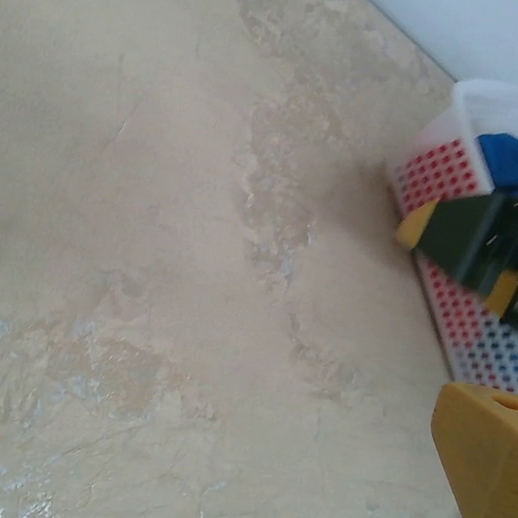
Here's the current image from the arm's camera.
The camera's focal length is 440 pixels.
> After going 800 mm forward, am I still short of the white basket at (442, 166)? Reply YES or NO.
NO
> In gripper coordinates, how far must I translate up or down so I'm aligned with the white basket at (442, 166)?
down by 45 mm
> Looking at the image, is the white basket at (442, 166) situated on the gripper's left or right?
right
